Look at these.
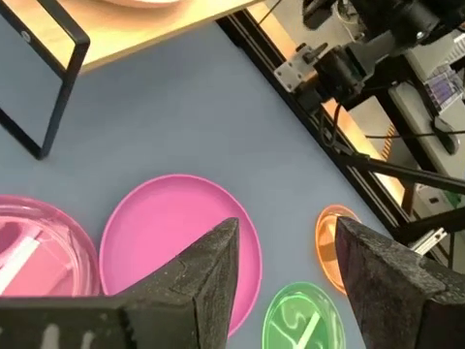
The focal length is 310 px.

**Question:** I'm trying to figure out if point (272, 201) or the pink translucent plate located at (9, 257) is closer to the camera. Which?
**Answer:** The pink translucent plate located at (9, 257).

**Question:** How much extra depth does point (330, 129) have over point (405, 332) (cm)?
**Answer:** Approx. 55.5 cm.

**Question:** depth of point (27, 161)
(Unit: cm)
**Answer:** Approx. 32.6 cm.

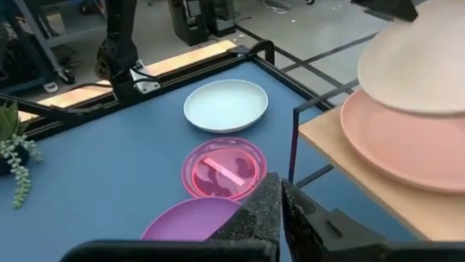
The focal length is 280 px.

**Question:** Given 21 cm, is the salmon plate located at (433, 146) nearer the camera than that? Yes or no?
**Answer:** No.

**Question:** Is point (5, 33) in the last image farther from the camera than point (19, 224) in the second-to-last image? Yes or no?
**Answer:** Yes.

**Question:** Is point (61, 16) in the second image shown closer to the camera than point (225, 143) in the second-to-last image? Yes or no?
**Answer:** No.

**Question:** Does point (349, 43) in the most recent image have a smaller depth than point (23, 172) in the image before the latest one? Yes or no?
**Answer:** No.

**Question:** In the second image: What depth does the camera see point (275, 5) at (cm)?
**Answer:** Approx. 359.2 cm.

